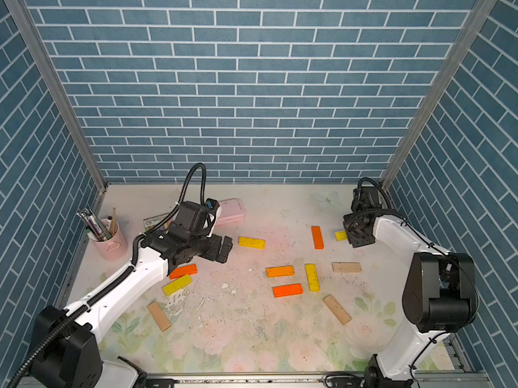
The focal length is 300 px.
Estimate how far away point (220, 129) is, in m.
1.074
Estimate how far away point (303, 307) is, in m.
0.908
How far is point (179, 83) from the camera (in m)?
0.942
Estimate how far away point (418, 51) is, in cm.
87.6
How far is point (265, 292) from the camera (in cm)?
93.7
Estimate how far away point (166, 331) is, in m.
0.854
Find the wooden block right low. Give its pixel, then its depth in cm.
(342, 316), 88.4 cm
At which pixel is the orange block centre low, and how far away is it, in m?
(290, 289), 0.945 m
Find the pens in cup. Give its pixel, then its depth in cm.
(99, 231), 94.3 cm
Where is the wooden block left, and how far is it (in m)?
(161, 320), 0.877 m
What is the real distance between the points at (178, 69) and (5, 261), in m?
0.704
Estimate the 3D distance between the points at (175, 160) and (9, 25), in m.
0.613
